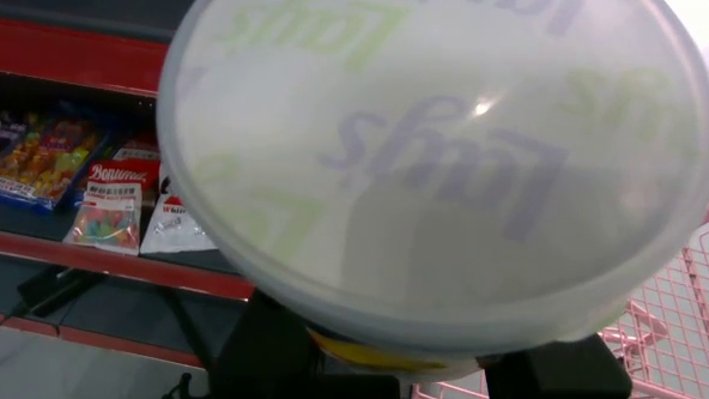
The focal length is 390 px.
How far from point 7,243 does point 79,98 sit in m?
0.308

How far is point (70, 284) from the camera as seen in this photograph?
1.010m

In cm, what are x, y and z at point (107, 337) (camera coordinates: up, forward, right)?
(-34.1, 96.9, -61.1)

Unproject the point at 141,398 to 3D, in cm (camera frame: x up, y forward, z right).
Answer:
(-49.4, 96.9, -52.7)

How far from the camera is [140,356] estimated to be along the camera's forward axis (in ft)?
3.279

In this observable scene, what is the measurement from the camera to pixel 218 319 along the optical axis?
98.4 cm

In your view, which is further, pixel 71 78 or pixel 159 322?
pixel 159 322

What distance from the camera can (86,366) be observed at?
38.96 inches

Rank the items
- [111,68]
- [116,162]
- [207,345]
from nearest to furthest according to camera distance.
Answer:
[111,68]
[116,162]
[207,345]

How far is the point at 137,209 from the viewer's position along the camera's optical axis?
66.6 centimetres

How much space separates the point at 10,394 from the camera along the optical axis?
960mm

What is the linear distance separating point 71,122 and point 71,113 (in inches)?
1.16

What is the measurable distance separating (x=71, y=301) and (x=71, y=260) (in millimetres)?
445

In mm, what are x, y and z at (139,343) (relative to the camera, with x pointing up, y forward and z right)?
(-353, 961, -527)

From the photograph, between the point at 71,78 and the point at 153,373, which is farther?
the point at 153,373

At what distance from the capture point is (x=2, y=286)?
3.314 feet

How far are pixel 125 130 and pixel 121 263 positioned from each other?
0.283 meters

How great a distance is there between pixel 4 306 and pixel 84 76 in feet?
3.329

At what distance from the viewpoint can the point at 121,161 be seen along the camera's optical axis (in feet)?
2.350

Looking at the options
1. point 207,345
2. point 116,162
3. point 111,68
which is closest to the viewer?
point 111,68

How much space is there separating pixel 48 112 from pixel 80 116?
68mm

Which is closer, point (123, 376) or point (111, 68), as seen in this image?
point (111, 68)

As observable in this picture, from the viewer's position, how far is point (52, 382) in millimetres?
972
